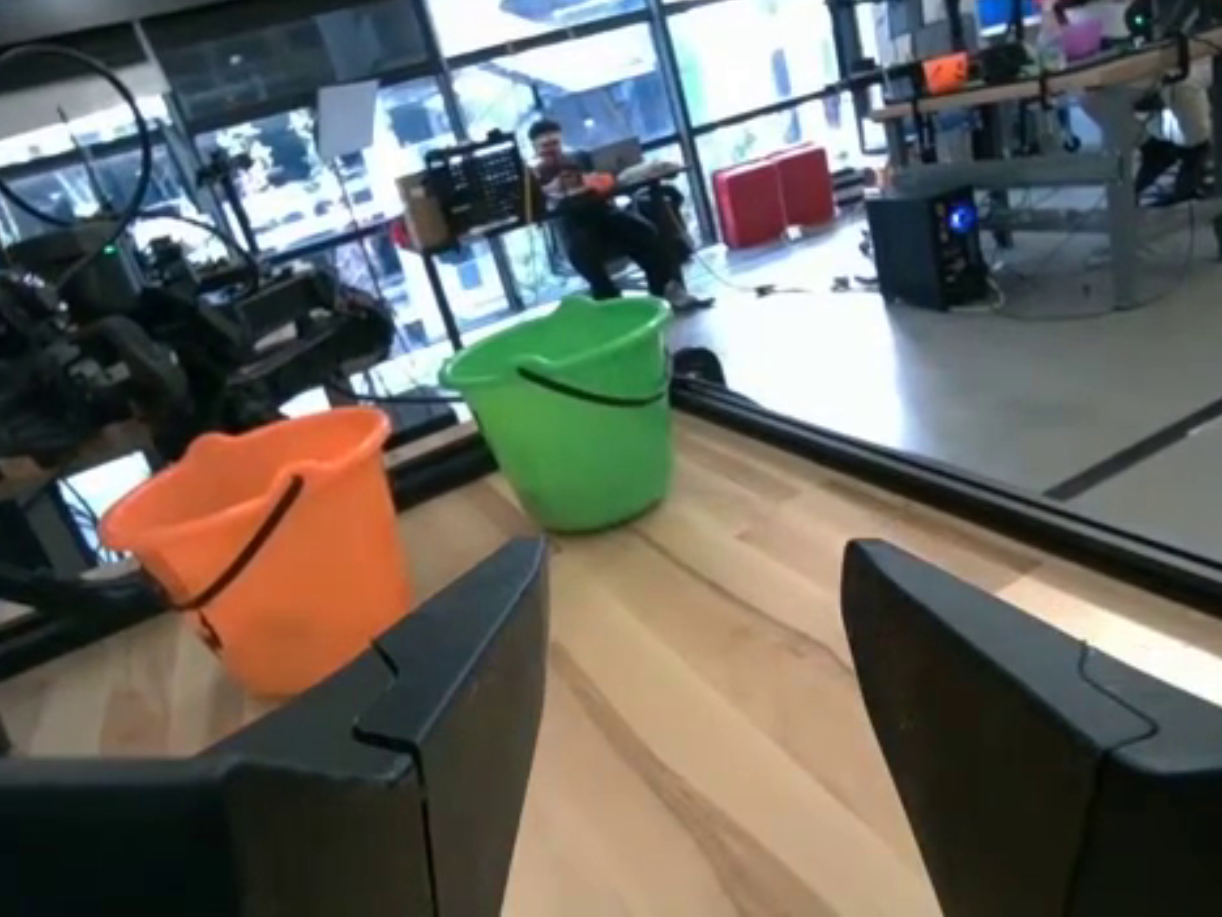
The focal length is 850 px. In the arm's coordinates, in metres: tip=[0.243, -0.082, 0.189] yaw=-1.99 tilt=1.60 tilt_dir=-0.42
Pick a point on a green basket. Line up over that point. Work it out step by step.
Green basket: at (580, 408)
Going straight down, the gripper lands: below the image
Offset right in the image ≈ -0.074 m
Offset up in the image ≈ 0.419 m
Image right, in the arm's axes = (cos(yaw), sin(yaw)) = (cos(-1.99), sin(-1.99)) = (-0.407, -0.913)
Image up, in the arm's axes = (-sin(yaw), cos(yaw)) = (0.913, -0.407)
Move = offset right × image right + offset up × image up = -0.074 × (-0.407, -0.913) + 0.419 × (0.913, -0.407) = (0.413, -0.103) m
Target = tip + move = (0.243, -0.082) + (0.413, -0.103) = (0.656, -0.185) m
Distance to move = √(0.413² + (-0.103)²) = 0.426 m
Already lined up (within 0.02 m)? 0.426 ≥ 0.02, so no
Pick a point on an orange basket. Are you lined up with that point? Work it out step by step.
Orange basket: at (283, 536)
Going straight down, the gripper lands: below the image
Offset right in the image ≈ -0.230 m
Offset up in the image ≈ 0.309 m
Image right, in the arm's axes = (cos(yaw), sin(yaw)) = (cos(-1.99), sin(-1.99)) = (-0.407, -0.913)
Image up, in the arm's axes = (-sin(yaw), cos(yaw)) = (0.913, -0.407)
Move = offset right × image right + offset up × image up = -0.230 × (-0.407, -0.913) + 0.309 × (0.913, -0.407) = (0.376, 0.084) m
Target = tip + move = (0.243, -0.082) + (0.376, 0.084) = (0.619, 0.002) m
Distance to move = √(0.376² + 0.084²) = 0.385 m
Lined up (within 0.02 m)? 0.385 ≥ 0.02, so no
